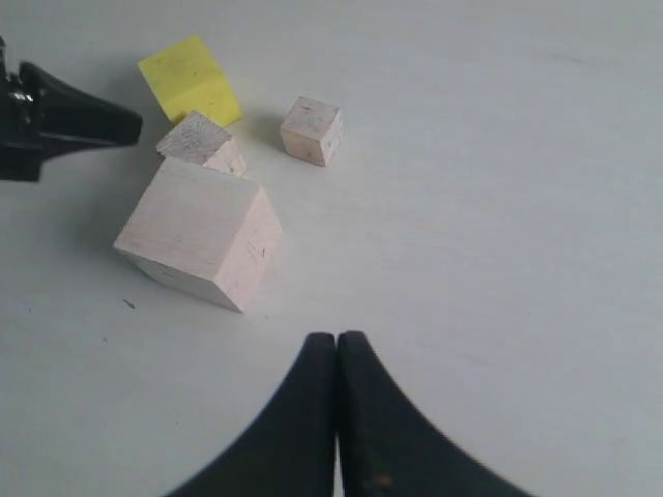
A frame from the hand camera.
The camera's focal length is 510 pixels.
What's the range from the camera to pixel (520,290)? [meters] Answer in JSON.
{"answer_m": 0.389}
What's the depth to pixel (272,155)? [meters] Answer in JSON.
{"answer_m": 0.473}
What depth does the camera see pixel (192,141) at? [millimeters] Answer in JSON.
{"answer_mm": 417}
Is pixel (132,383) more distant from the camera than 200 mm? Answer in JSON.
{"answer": true}
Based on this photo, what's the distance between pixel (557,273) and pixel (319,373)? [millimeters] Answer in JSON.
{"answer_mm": 347}
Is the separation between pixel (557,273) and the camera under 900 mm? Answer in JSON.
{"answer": true}
